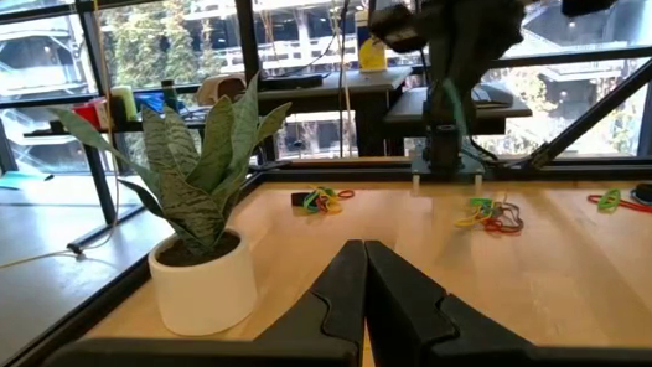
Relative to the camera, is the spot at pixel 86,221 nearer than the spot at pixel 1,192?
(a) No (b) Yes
(b)
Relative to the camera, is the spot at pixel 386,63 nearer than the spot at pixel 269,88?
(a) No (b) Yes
(a)
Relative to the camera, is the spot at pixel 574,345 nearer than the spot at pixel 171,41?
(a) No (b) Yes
(b)
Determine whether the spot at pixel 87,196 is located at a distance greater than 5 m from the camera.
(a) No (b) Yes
(a)
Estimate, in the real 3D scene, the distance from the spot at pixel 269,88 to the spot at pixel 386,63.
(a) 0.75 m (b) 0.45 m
(b)
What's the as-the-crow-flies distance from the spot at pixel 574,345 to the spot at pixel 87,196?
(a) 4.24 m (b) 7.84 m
(a)
